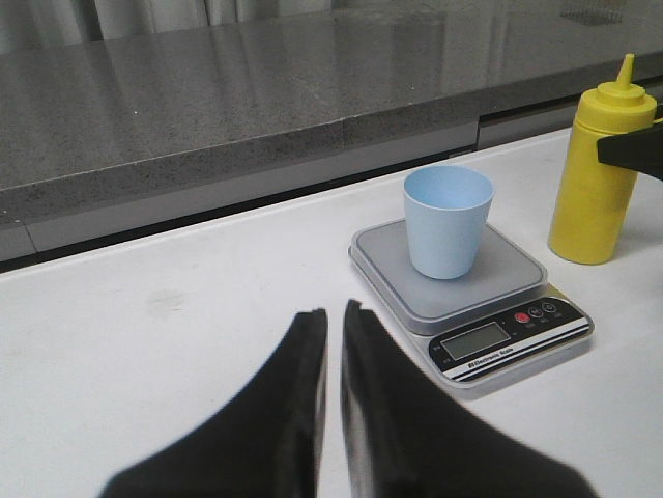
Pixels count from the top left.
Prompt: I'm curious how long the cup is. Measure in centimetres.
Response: 10.1 centimeters

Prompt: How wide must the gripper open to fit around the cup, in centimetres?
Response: 6.4 centimeters

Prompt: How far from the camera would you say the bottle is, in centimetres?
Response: 47.8 centimeters

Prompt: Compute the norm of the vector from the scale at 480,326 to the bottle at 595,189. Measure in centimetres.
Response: 17.6 centimeters

